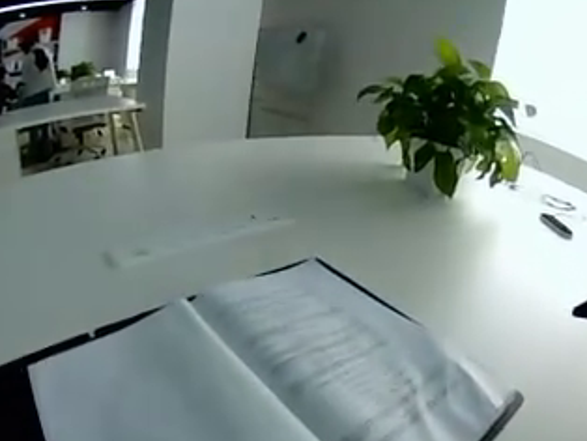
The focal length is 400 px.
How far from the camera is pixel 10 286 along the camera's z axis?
41.2cm

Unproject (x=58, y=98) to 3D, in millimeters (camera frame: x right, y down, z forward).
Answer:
(-2614, -1518, 3750)

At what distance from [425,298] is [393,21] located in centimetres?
280.9

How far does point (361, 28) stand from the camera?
112.88 inches

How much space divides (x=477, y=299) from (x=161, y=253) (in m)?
0.43

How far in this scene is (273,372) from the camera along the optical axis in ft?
1.02

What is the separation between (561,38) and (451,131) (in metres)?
1.91

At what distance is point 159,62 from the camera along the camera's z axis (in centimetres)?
260.4

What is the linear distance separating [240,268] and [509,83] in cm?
241.9

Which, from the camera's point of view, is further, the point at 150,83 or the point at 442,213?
the point at 150,83

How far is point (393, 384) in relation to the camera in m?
0.31

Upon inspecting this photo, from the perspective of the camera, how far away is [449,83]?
0.81 meters

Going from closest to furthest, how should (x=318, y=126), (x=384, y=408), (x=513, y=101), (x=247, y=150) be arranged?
(x=384, y=408)
(x=513, y=101)
(x=247, y=150)
(x=318, y=126)

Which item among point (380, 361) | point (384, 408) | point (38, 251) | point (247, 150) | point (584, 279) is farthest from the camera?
point (247, 150)

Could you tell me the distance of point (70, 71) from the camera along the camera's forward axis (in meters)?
4.48

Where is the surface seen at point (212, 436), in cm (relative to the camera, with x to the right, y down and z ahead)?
(-6.2, 15.2, 25.0)

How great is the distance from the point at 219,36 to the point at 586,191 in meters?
2.65

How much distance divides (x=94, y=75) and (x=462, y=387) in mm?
5122

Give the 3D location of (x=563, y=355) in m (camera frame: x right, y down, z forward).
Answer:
(0.327, 0.148, 0.375)

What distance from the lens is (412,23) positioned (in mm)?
2578

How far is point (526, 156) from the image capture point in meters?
2.08

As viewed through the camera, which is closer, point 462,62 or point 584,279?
point 584,279

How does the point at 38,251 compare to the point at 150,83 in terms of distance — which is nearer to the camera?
the point at 38,251
